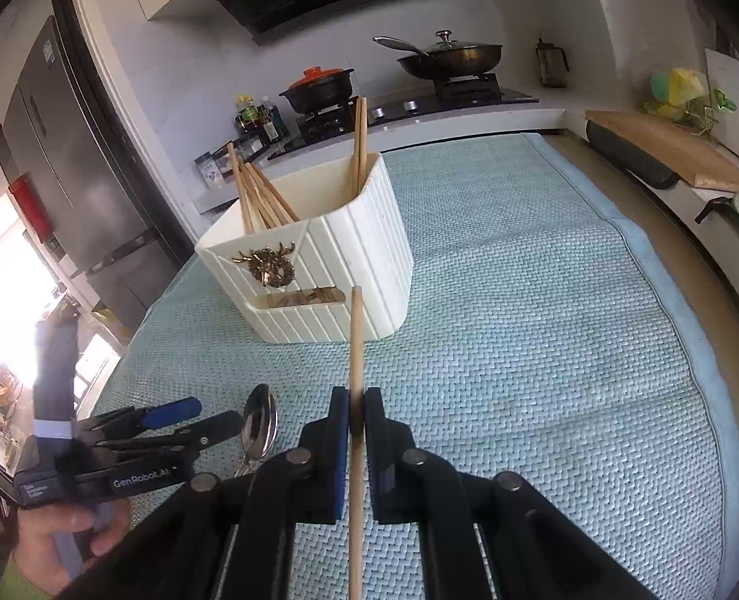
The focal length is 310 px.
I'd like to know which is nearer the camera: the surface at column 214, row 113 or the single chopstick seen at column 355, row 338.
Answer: Pretty sure it's the single chopstick seen at column 355, row 338.
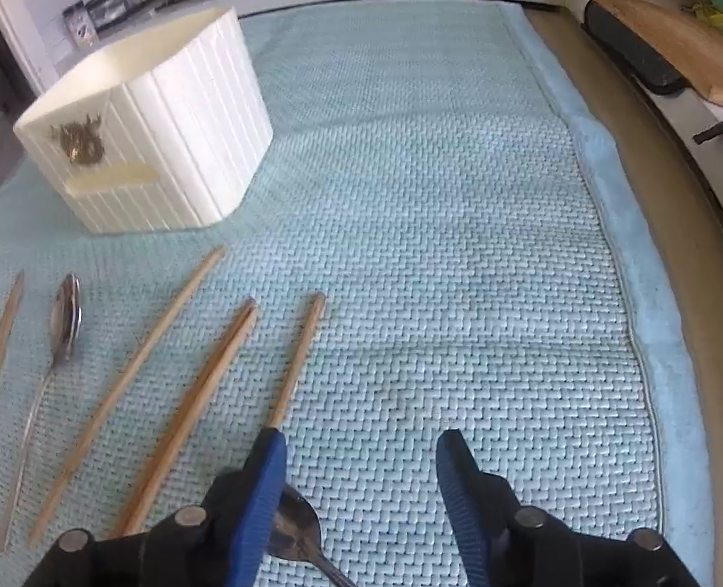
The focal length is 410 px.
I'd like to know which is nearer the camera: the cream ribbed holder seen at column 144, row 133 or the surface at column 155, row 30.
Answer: Pretty sure it's the cream ribbed holder seen at column 144, row 133.
